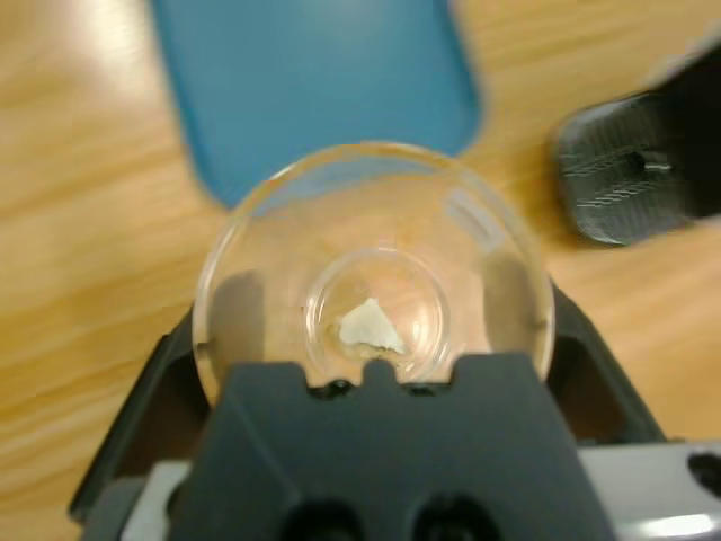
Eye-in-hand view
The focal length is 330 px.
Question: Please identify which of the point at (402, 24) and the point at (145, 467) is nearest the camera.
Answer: the point at (145, 467)

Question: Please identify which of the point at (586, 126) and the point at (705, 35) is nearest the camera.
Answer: the point at (586, 126)

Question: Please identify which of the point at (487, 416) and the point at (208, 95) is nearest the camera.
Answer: the point at (487, 416)

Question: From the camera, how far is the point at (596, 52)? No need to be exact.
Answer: 219 millimeters

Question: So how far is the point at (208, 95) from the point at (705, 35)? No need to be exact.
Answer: 357 millimeters

